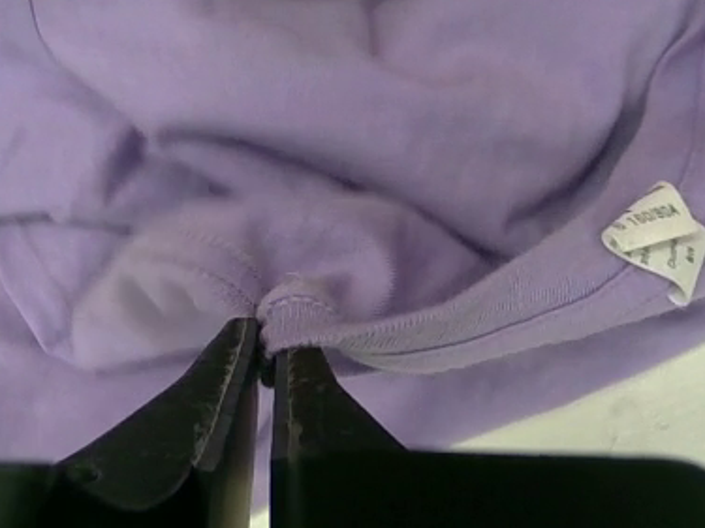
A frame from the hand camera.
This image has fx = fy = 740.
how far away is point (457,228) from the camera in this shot 0.215 meters.
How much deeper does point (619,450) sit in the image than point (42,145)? 0.045 meters.
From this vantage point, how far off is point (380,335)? 0.147 meters.
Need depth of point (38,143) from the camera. 0.213 meters.
